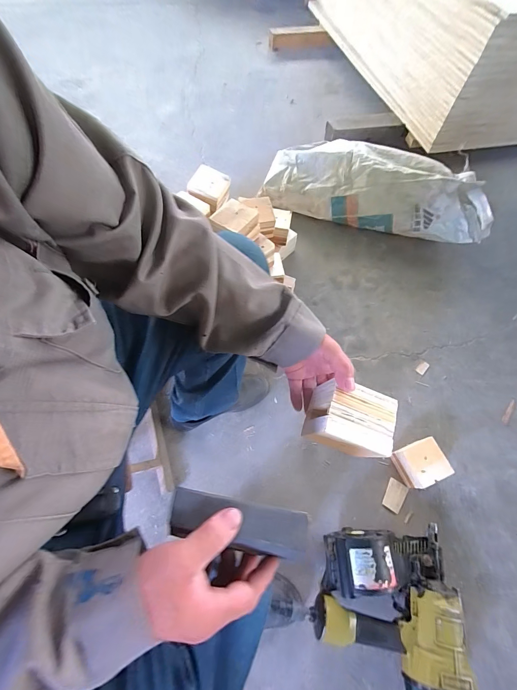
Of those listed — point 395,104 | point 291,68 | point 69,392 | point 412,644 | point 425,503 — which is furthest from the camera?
point 291,68

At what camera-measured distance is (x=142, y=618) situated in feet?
0.783

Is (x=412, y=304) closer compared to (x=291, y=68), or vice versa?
(x=412, y=304)

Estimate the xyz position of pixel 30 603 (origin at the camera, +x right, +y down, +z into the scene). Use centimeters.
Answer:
(-17.9, 20.3, 23.5)

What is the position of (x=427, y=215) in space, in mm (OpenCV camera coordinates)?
(624, -480, 1104)

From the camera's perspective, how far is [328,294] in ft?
3.410

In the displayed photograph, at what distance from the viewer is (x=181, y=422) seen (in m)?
0.731

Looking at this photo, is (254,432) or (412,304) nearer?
(254,432)

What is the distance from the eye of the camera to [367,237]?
1177mm

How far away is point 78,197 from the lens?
0.242 metres

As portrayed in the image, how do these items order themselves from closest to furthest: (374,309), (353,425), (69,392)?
1. (69,392)
2. (353,425)
3. (374,309)

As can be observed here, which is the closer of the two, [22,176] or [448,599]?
[22,176]

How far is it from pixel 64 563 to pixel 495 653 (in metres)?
0.893

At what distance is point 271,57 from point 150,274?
2.552 m

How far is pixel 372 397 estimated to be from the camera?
0.399 meters

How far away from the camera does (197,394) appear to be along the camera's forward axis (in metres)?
0.640

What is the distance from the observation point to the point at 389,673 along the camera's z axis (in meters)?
0.598

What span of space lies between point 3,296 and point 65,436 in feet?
0.390

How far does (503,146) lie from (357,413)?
191.2 cm

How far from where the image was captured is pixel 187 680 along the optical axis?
11.95 inches

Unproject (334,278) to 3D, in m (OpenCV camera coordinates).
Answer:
(0.275, -0.240, 1.074)

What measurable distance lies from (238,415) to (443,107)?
1.614m

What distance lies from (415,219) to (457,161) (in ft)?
1.643
